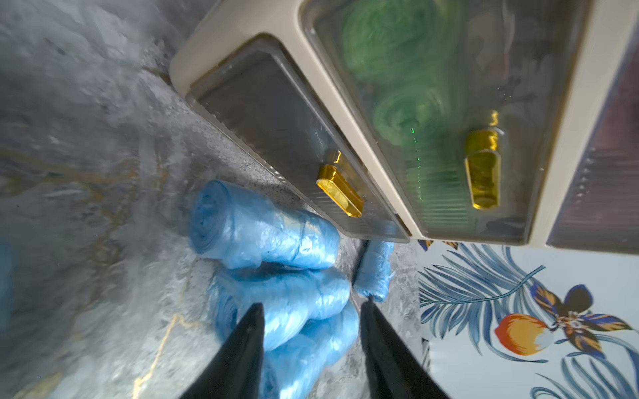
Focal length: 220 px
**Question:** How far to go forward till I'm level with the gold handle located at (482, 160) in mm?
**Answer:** roughly 28 mm

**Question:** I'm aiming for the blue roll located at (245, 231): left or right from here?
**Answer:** left

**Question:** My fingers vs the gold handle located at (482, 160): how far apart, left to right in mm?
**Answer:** 71 mm to the right

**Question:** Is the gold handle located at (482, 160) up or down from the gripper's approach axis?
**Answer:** up

